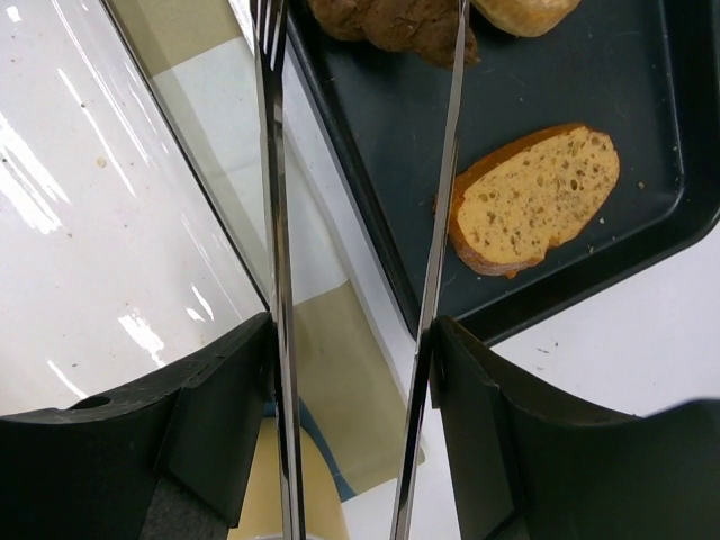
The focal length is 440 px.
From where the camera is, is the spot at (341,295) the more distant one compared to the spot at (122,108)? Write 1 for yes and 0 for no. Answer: 1
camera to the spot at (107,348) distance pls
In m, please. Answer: 0.238
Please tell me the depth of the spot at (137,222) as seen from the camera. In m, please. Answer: 0.224
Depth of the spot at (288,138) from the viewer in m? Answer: 0.234
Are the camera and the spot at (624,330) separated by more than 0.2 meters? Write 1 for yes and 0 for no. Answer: 1
